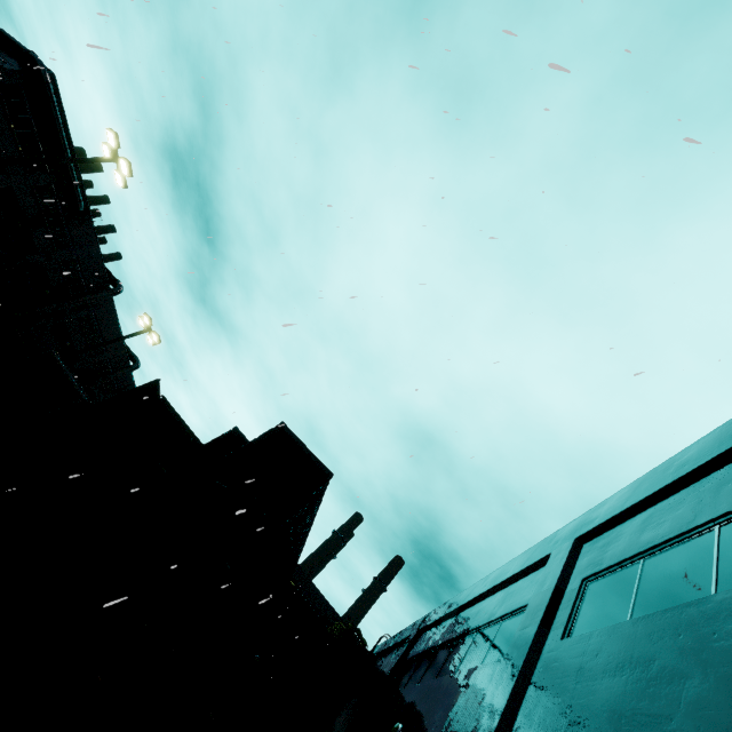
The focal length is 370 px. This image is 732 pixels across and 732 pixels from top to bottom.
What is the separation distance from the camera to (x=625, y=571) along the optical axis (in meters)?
6.84

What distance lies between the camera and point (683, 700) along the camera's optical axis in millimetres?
3936

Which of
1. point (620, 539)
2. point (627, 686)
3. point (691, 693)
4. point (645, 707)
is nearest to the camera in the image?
point (691, 693)

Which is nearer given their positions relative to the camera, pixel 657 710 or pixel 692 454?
pixel 657 710

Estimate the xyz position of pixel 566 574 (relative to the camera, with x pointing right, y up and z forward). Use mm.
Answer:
(4486, -4665, 8180)

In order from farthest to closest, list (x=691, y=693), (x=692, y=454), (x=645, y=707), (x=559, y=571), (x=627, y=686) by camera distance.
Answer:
(x=559, y=571) > (x=692, y=454) > (x=627, y=686) > (x=645, y=707) > (x=691, y=693)

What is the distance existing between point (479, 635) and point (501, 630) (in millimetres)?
1424

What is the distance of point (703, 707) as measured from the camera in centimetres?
370

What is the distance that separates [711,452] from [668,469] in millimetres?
1067

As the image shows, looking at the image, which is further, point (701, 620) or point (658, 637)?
point (658, 637)

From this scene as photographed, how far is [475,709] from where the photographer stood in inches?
296

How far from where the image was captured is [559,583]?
799 centimetres

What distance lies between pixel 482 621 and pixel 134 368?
57.9 metres

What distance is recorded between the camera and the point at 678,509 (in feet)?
21.5

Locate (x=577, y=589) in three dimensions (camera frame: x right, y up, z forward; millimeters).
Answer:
(4356, -4615, 7555)

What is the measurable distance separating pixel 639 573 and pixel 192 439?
34.1ft

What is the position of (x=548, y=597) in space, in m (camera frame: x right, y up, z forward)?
(3.91, -4.96, 7.84)

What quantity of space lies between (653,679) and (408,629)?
16652mm

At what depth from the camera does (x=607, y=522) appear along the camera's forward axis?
26.8 ft

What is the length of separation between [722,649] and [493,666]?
5707 mm

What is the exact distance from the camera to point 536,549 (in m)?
10.7

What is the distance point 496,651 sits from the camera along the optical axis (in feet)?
29.4

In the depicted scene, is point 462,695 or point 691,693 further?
point 462,695
